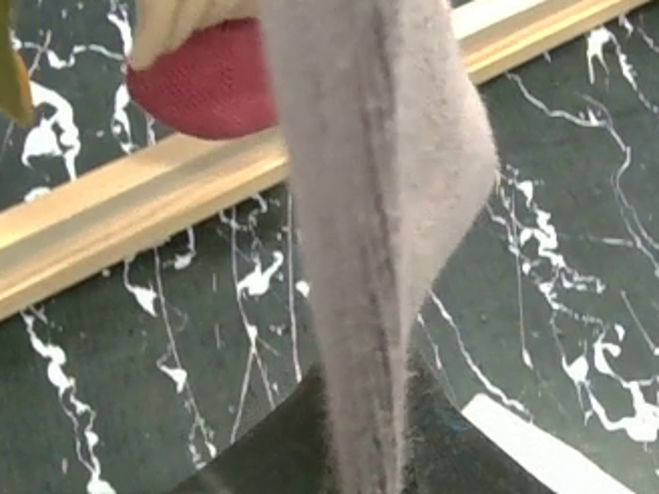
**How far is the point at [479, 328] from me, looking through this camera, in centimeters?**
32.6 cm

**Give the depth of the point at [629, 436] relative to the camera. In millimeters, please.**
306 mm

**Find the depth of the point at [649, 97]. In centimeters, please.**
38.8 cm

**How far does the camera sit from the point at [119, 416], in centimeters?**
30.4 cm

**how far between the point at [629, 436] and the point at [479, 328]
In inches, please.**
2.6 in

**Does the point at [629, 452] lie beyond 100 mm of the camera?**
Yes

